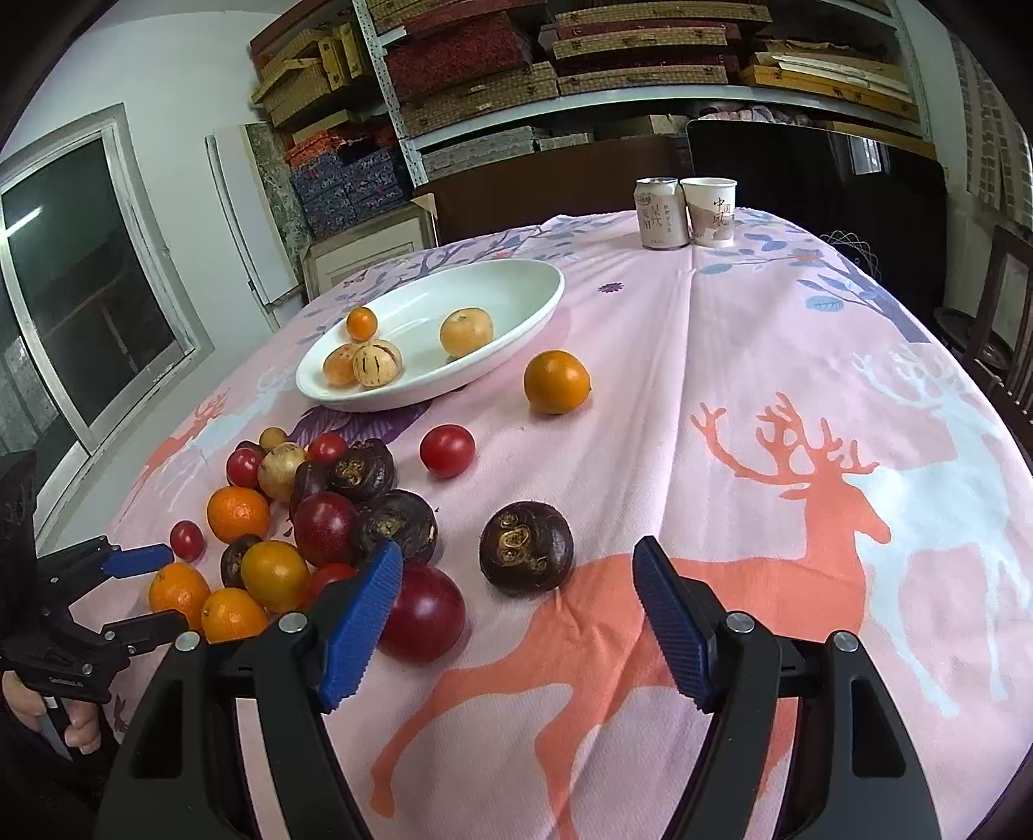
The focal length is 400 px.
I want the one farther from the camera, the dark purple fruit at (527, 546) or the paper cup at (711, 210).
paper cup
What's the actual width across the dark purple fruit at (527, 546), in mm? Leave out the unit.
38
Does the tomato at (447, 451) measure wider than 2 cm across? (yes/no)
Yes.
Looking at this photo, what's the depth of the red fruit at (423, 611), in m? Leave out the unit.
0.126
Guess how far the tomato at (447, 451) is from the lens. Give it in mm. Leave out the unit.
207
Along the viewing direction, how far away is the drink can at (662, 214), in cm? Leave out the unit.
40.2
